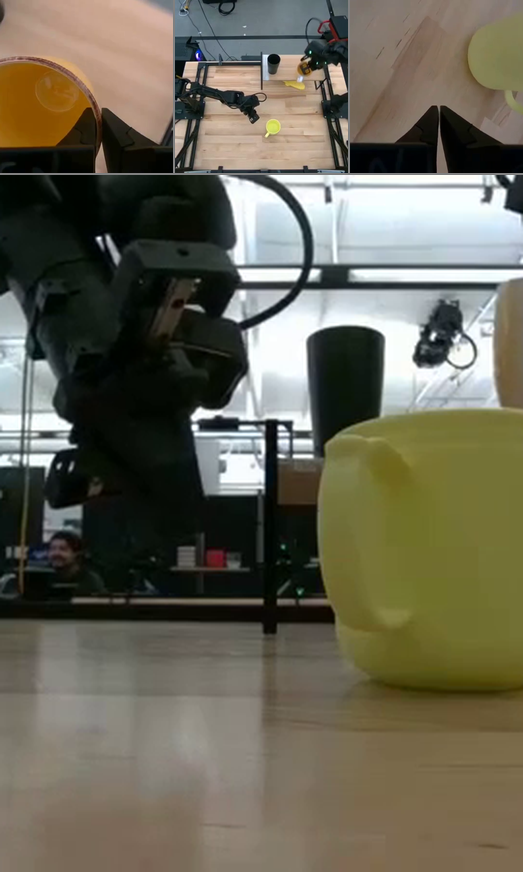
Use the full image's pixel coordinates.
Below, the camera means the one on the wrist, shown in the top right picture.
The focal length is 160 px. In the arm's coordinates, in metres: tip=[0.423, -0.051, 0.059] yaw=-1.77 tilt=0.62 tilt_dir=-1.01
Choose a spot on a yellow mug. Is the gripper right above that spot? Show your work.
Yellow mug: pixel (517, 53)
Spot straight below the gripper: (409, 109)
Gap right in the picture ≈ 0.071 m
Gap up in the picture ≈ 0.050 m
Picture right, in the arm's axes = (cos(yaw), sin(yaw)) = (cos(-1.77), sin(-1.77)) = (-0.198, -0.980)
Picture up, in the arm's axes = (-sin(yaw), cos(yaw)) = (0.980, -0.198)
Move = gap right × picture right + gap up × picture up = 0.071 × (-0.198, -0.980) + 0.050 × (0.980, -0.198) = (0.035, -0.079) m
Target = tip + move = (0.423, -0.051) + (0.035, -0.079) = (0.458, -0.130) m
Distance to move = √(0.035² + (-0.079)²) = 0.086 m
Lined up (within 0.02 m)? 0.086 ≥ 0.02, so no
